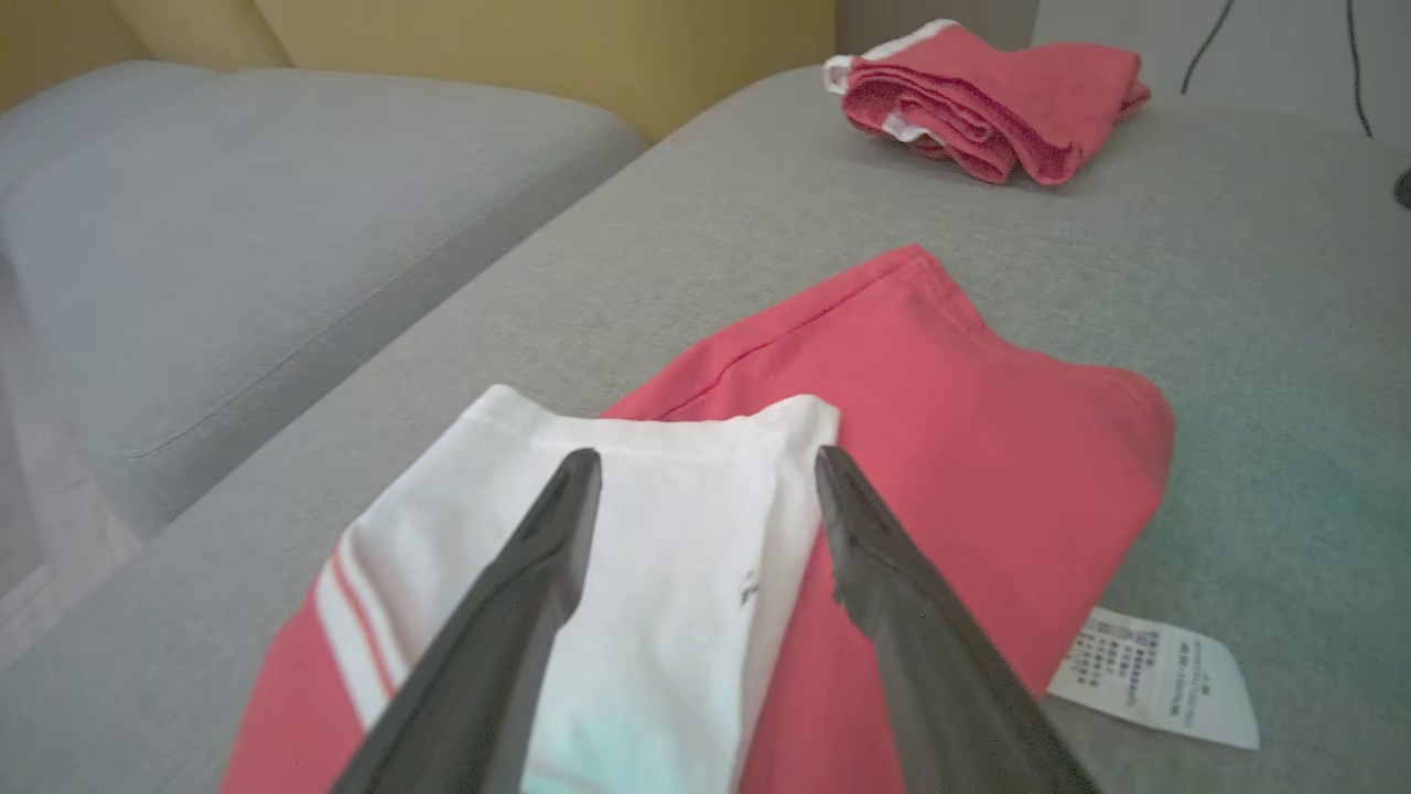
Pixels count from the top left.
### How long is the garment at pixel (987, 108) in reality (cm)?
About 15.7 centimetres.

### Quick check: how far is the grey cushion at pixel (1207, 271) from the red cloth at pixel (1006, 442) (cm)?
About 17.4 centimetres.

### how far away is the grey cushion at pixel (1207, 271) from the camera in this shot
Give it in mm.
About 228 millimetres.

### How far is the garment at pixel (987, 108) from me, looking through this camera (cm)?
About 26.3 centimetres.

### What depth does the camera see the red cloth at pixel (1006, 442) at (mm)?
About 148 millimetres.

